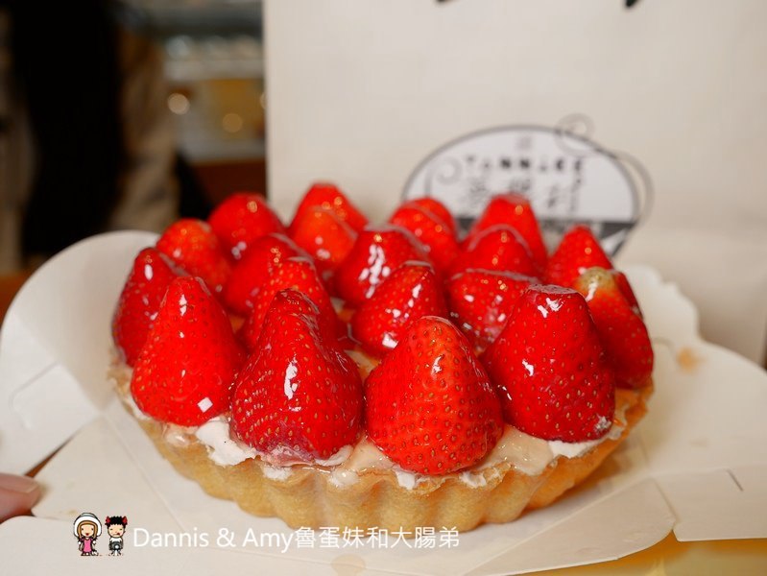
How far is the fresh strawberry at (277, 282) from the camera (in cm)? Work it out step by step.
Edge pixels: (243, 331), (343, 331)
Real size: about 2.9 cm
Size in the image = 343 - 243 = 100 px
Focal length: about 750 px
Distance = focal length * real size / size in the image = 750 * 2.9 / 100 = 21.8 cm
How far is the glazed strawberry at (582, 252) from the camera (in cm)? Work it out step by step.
Edge pixels: (543, 277), (603, 248)
Real size: about 2.3 cm
Size in the image = sqrt((603 - 543)^2 + (277 - 248)^2) = 67 px
Distance = focal length * real size / size in the image = 750 * 2.3 / 67 = 25.7 cm
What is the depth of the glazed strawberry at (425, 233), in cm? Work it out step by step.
Edge pixels: (399, 205), (454, 259)
Real size: about 2.9 cm
Size in the image = sqrt((454 - 399)^2 + (259 - 205)^2) = 77 px
Distance = focal length * real size / size in the image = 750 * 2.9 / 77 = 28.2 cm
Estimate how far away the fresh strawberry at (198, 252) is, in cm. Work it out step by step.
Edge pixels: (162, 232), (226, 284)
Real size: about 2.9 cm
Size in the image = sqrt((226 - 162)^2 + (284 - 232)^2) = 82 px
Distance = focal length * real size / size in the image = 750 * 2.9 / 82 = 26.5 cm
